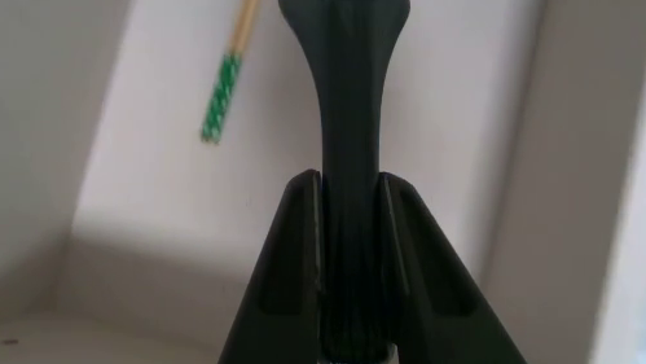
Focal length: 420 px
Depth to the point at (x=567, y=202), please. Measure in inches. 8.5in
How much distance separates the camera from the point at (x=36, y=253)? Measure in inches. 11.0in
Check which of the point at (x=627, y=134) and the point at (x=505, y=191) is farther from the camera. the point at (x=505, y=191)
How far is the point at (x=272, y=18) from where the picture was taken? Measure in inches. 11.9in
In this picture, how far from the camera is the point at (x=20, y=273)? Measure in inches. 10.6in
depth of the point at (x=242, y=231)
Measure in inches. 11.9in
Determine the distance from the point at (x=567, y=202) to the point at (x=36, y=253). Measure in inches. 12.8in
